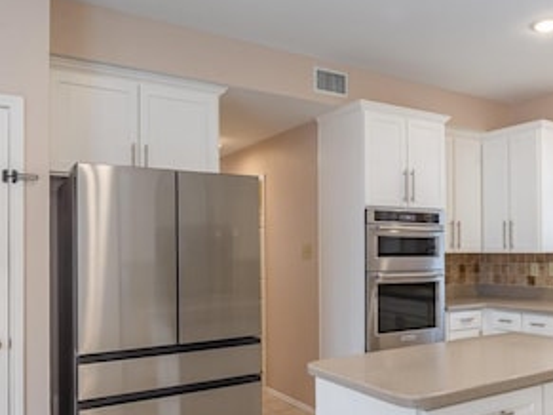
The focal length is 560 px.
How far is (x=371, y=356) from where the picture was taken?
2236 millimetres

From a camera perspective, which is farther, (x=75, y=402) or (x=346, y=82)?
(x=346, y=82)

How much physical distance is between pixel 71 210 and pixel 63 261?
1.20ft

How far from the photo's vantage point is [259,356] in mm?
3240

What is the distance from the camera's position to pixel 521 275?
4723 millimetres

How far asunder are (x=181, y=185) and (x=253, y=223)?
0.44 m

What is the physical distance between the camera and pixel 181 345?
3.03 meters

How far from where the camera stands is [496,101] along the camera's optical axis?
16.4 feet

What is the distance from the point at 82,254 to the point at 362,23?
202 centimetres

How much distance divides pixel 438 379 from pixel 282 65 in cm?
265

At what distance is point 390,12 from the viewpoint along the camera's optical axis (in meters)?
3.21

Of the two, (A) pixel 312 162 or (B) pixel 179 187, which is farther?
(A) pixel 312 162

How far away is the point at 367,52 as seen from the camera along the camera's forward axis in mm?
3881

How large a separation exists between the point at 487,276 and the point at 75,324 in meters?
3.66

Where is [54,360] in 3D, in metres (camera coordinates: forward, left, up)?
(3.43, 1.24, -0.89)

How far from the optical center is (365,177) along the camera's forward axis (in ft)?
12.8

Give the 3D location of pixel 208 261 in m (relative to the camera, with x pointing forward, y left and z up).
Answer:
(3.12, 0.35, -0.30)

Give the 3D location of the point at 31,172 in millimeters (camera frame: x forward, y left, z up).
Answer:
(2954, 1137, 156)

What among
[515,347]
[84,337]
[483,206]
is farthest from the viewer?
[483,206]

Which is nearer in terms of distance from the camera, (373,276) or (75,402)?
(75,402)

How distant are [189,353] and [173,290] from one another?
0.35 metres

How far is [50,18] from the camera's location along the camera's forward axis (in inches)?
128

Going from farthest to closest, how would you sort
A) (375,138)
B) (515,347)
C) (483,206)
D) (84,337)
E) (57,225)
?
(483,206) → (375,138) → (57,225) → (84,337) → (515,347)
